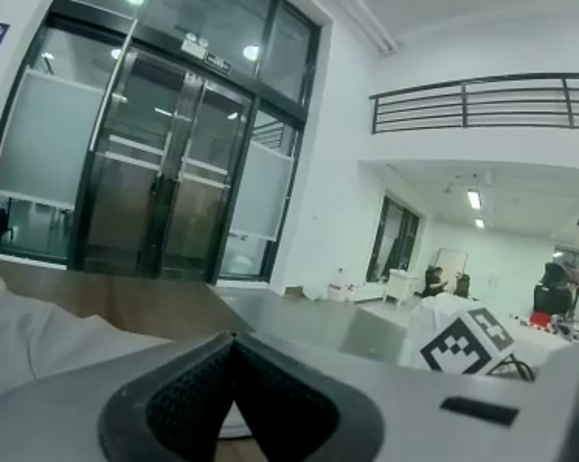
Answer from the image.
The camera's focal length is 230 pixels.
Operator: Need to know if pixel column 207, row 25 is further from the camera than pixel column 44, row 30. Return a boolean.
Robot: true
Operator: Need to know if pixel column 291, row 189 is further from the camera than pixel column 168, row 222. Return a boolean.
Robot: true
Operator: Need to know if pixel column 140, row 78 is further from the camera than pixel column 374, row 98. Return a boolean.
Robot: false
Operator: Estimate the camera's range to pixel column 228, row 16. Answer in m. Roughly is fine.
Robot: 2.3 metres
